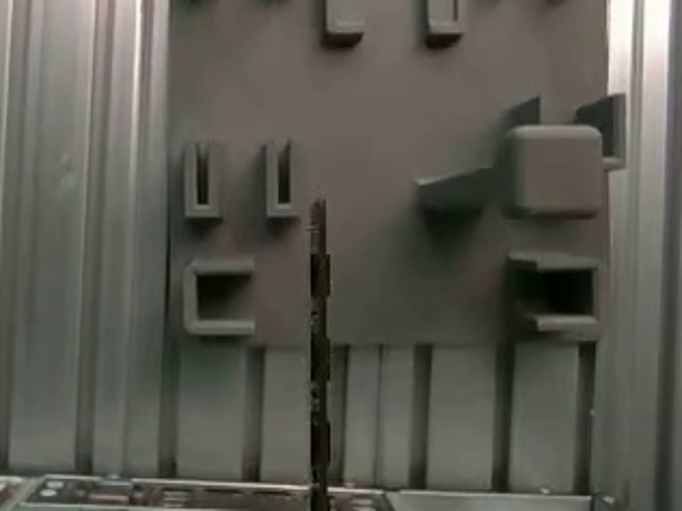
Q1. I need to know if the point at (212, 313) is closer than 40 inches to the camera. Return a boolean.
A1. true

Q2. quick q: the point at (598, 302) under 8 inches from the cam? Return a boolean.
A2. false

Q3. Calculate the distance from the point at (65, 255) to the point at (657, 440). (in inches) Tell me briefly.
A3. roughly 11.6 inches

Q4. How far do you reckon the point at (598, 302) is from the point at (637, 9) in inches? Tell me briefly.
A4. Roughly 5.9 inches.

